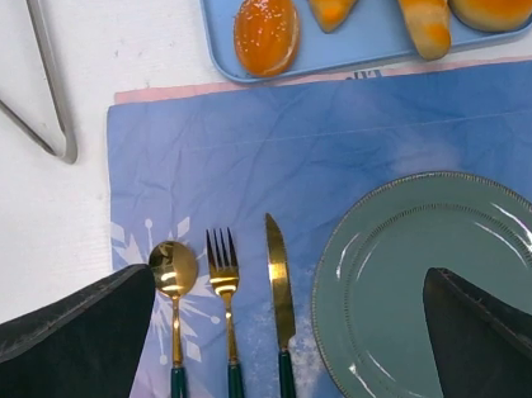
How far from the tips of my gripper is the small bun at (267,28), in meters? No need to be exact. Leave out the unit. 0.31
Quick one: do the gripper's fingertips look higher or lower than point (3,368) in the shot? higher
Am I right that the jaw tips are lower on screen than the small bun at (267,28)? yes
